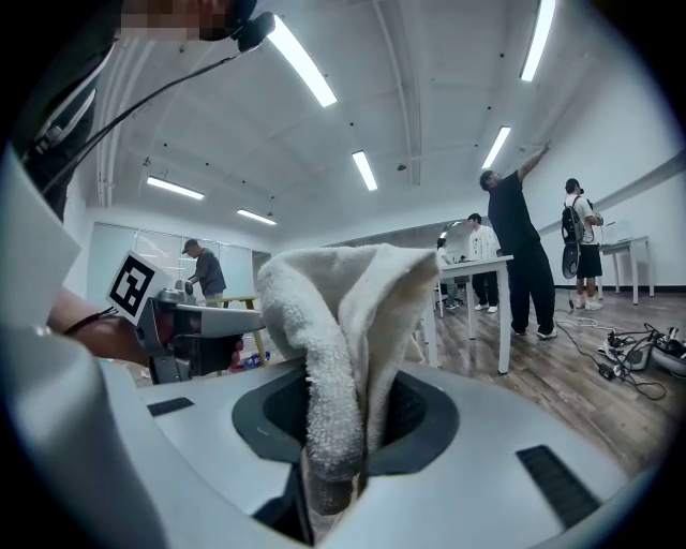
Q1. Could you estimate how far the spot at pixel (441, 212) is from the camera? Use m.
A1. 3.80 m

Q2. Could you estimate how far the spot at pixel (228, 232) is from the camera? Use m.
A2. 4.15 m

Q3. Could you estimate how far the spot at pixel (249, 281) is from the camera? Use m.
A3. 4.69 m

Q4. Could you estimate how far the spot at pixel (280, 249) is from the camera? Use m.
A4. 5.83 m

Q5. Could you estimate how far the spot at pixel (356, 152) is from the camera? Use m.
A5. 2.21 m

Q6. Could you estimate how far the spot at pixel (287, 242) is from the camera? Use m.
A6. 5.68 m

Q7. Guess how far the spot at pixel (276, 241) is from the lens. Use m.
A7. 5.90 m

